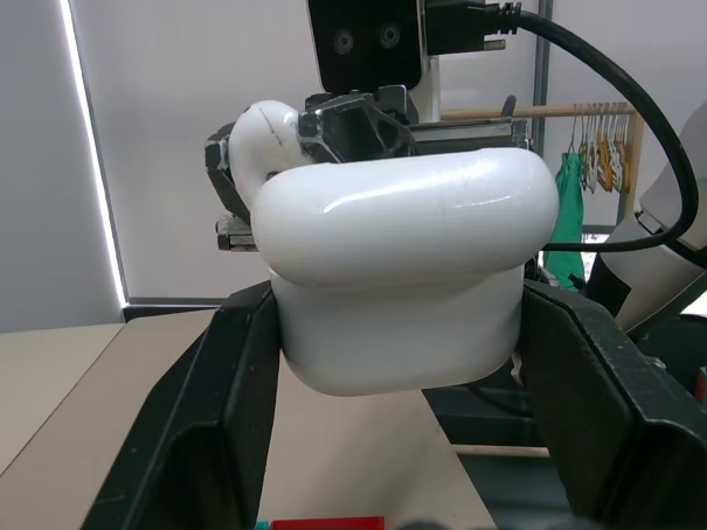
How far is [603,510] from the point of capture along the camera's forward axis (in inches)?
2.57

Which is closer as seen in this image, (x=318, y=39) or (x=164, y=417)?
(x=164, y=417)

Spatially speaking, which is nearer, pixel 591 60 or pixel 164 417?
pixel 164 417

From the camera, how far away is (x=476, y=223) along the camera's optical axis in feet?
0.241

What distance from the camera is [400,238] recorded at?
2.91 inches

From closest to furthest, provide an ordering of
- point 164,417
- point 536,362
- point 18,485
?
point 164,417 < point 536,362 < point 18,485

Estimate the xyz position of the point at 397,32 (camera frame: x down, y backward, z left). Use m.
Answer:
(-0.084, -0.164, -0.016)

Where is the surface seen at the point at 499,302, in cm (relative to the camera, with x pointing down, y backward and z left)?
(0.7, -8.8, -2.8)

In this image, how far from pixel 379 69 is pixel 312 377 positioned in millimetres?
125

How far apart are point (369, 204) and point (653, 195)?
0.299m

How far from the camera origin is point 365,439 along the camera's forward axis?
376mm

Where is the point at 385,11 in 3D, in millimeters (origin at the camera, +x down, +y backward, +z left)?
(-90, -163, -11)

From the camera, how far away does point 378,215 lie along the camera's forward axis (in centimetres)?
7.4

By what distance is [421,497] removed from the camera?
31.2 centimetres

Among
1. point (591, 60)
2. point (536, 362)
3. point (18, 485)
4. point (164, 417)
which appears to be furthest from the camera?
point (18, 485)

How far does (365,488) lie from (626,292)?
229 millimetres

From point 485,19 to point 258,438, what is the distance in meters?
0.164

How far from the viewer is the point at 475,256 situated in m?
0.076

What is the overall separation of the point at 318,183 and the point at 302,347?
3.4cm

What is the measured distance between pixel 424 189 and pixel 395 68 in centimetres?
11.4

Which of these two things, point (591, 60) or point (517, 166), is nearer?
point (517, 166)

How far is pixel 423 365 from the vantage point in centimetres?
9.2

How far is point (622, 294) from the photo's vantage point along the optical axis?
317mm
